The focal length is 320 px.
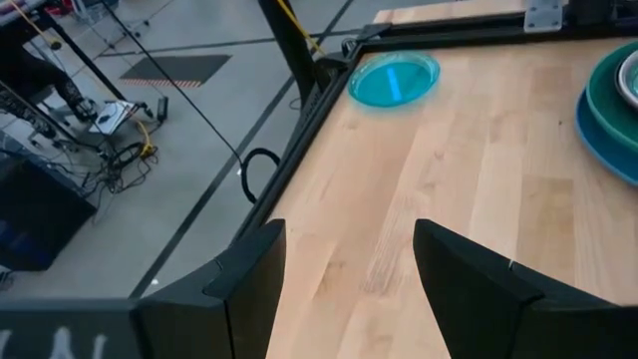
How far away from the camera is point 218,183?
1.923 m

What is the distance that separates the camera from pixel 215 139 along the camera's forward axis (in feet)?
7.377

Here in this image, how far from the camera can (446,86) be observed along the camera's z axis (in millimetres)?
520

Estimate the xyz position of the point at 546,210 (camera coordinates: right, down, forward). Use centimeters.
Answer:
(24.1, 3.0, 34.2)

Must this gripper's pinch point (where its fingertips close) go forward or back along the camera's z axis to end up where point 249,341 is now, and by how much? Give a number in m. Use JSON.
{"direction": "back", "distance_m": 0.038}

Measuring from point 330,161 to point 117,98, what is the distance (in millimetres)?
3033

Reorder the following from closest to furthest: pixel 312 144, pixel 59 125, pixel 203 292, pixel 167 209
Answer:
pixel 203 292
pixel 312 144
pixel 167 209
pixel 59 125

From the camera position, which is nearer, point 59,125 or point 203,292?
point 203,292

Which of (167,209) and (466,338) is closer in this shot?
(466,338)

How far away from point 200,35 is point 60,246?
8.881 feet

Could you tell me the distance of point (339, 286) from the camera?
360 millimetres

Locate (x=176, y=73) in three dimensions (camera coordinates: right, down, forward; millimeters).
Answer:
(-1444, -1091, 3204)

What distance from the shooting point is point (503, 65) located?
0.510 metres

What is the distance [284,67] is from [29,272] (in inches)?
86.31

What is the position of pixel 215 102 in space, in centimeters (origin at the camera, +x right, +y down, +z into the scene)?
(-85.0, -64.6, 259.0)

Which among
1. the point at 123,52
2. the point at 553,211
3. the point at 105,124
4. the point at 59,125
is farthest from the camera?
the point at 123,52

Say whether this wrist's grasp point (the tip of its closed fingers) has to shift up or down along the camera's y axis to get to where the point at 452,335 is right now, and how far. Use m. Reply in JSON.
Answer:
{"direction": "down", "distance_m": 0.020}

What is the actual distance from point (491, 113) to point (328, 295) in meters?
0.337

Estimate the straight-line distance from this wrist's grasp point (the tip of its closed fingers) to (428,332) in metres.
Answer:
0.246

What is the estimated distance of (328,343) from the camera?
1.063 feet

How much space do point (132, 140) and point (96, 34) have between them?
309.6 cm

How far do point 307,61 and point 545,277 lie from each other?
1828 millimetres

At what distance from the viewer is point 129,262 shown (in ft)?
5.703

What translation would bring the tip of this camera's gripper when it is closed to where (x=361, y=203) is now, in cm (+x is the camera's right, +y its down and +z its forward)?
(4.2, 0.9, 31.3)

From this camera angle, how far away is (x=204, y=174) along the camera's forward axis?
2.031 meters

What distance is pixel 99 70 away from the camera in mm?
2662

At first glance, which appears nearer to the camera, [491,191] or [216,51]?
[491,191]
